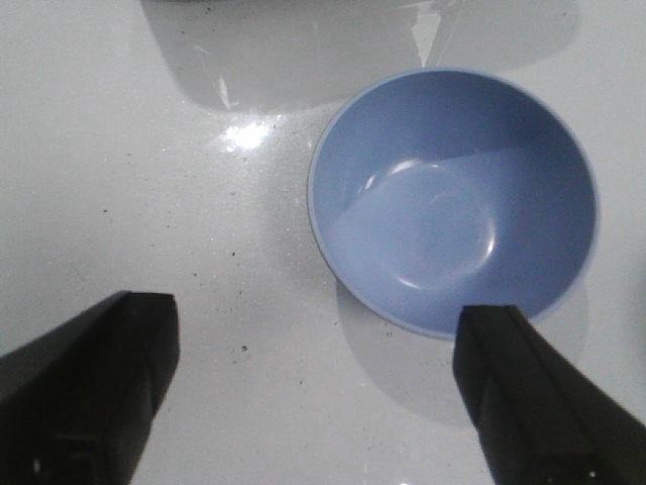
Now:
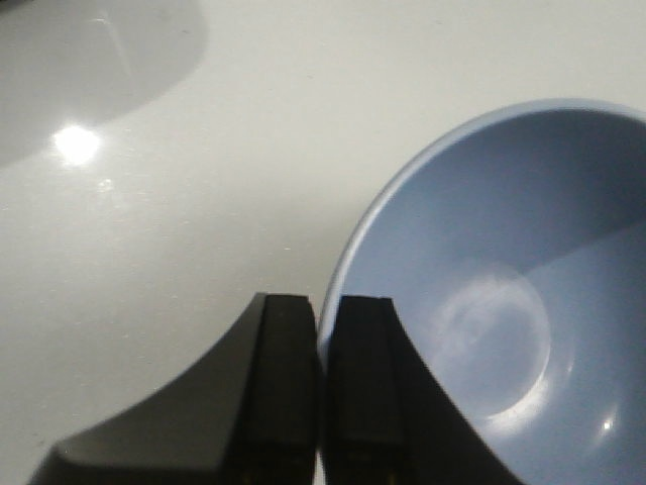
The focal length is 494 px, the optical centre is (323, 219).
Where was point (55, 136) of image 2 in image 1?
hidden
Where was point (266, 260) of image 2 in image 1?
[611, 238]
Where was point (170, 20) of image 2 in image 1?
out of view
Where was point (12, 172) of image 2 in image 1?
hidden
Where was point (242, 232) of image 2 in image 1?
hidden
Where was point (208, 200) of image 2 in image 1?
hidden
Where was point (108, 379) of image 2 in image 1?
[441, 300]
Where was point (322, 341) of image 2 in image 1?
on the gripper
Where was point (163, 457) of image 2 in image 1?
on the gripper
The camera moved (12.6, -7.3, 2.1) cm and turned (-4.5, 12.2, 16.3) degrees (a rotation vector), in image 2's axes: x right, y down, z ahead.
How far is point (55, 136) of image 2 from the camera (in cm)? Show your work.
In image 1: hidden, so can't triangulate
Estimated depth ≈ 29.1 cm
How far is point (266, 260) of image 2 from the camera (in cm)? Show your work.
In image 1: (611, 238)
Lens distortion: small
Corrected for the turn = (611, 238) rotated by (4.5, -12.2, -16.3) degrees = (476, 139)
Shift in x = 476 − 266 = 210 px
Pixels from centre = 476 − 323 = 153 px
Depth = (focal length × move right − pixels from centre × move ahead) / shift = (494 × 12.6 − 153 × 2.1) / 210 = (6224.4 − 321.3) / 210 = 5903.1 / 210 = 28.1 cm
